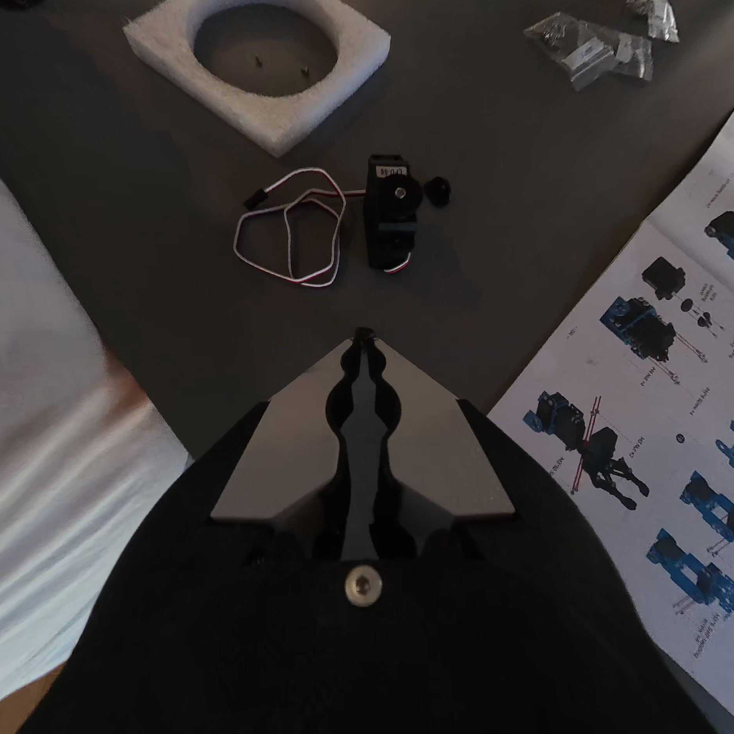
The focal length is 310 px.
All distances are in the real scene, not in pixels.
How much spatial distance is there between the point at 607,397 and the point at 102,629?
0.228 m

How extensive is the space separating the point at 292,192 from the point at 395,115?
0.092m

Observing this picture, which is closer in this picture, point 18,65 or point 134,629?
point 134,629

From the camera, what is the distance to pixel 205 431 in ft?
0.523

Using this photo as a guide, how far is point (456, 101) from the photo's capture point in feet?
0.715

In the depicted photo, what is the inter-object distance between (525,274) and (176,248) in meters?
0.207

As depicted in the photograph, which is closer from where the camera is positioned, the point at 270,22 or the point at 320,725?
the point at 320,725

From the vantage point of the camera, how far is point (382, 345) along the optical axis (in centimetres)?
12.6

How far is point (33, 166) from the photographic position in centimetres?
17.8

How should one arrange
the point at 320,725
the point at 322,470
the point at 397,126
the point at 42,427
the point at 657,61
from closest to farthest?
1. the point at 320,725
2. the point at 322,470
3. the point at 42,427
4. the point at 397,126
5. the point at 657,61

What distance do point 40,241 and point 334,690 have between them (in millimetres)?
234

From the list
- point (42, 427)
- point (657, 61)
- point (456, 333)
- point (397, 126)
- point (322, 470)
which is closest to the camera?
point (322, 470)

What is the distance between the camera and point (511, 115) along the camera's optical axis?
220 mm

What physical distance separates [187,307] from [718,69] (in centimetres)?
44.0

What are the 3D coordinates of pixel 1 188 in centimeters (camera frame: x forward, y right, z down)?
(15.9, -18.3, -9.0)

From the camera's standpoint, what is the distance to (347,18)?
0.207 meters

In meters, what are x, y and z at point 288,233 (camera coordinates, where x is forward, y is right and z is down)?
(0.181, -0.045, -0.077)

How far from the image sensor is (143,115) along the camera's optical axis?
0.192 meters

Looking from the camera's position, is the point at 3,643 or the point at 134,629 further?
the point at 3,643

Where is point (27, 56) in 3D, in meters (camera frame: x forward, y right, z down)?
(0.192, -0.205, -0.188)

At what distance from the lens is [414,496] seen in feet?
0.223

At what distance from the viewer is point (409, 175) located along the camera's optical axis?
0.513 ft

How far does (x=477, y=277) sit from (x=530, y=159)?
10.0cm
